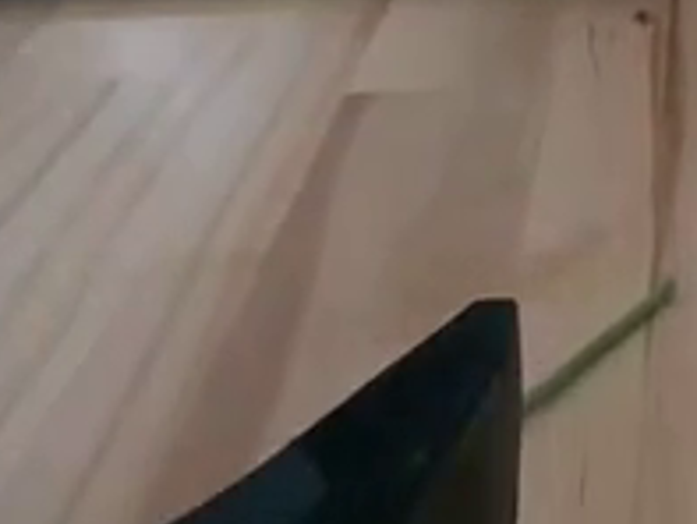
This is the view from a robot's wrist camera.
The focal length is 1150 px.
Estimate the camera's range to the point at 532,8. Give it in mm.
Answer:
Roughly 531 mm.
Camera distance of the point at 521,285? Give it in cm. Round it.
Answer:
Looks like 38 cm.
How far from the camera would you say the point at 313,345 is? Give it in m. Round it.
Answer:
Around 0.39 m.
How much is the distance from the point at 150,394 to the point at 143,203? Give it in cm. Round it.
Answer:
Close to 11 cm.
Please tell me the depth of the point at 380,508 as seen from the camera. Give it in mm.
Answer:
69 mm from the camera.
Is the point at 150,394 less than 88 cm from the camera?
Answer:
yes
